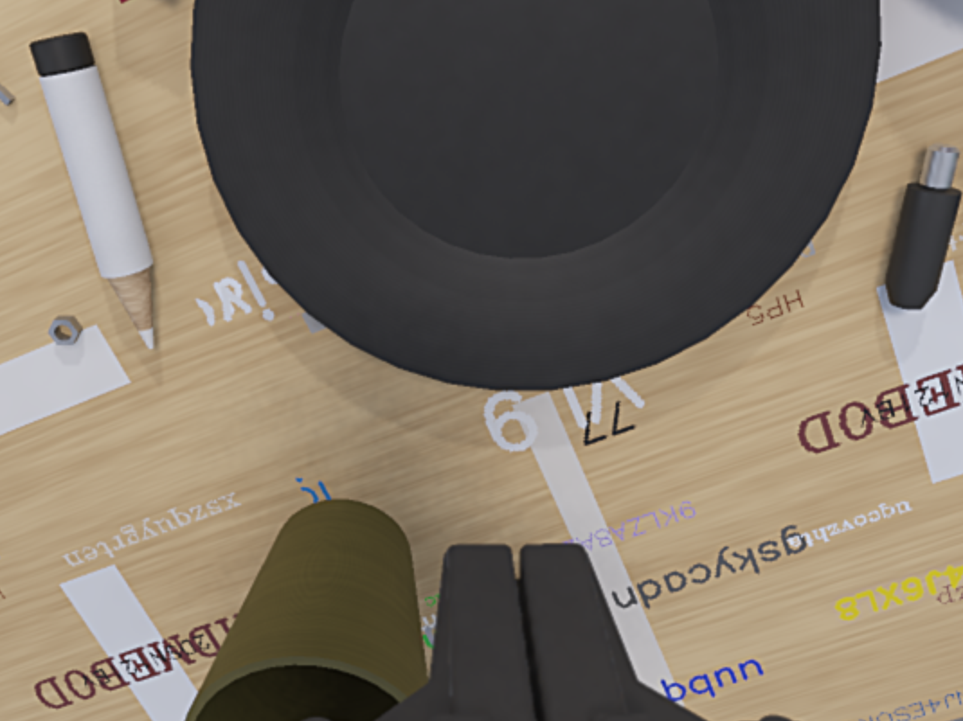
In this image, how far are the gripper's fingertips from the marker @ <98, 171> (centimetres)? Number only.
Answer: 22
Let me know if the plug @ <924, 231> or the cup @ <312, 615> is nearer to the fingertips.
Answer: cup
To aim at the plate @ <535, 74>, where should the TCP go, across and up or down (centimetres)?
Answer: right: 2 and up: 5
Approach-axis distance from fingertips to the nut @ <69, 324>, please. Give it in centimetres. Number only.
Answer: 20
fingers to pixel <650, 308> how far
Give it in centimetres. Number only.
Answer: 20
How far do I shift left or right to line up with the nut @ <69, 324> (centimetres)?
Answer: left: 14
